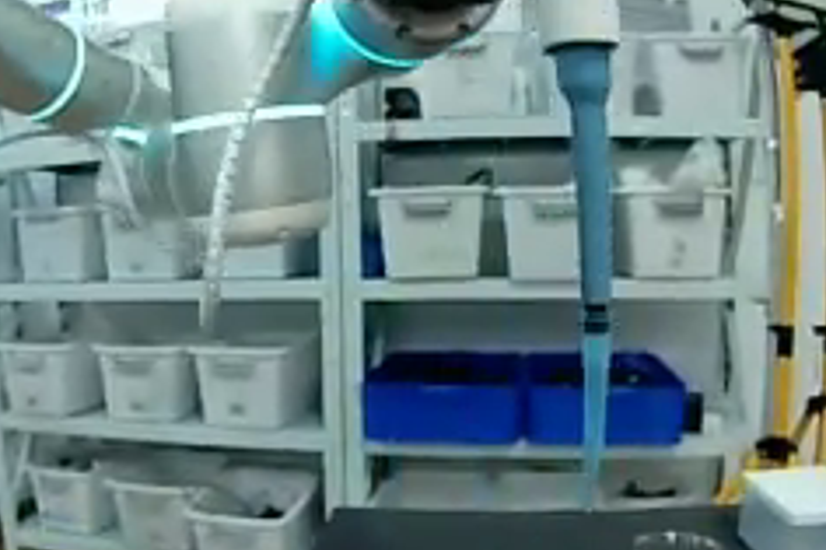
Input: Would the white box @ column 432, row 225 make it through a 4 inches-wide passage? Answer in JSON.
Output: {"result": false}
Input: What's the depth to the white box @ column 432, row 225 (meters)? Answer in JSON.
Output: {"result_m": 1.839}
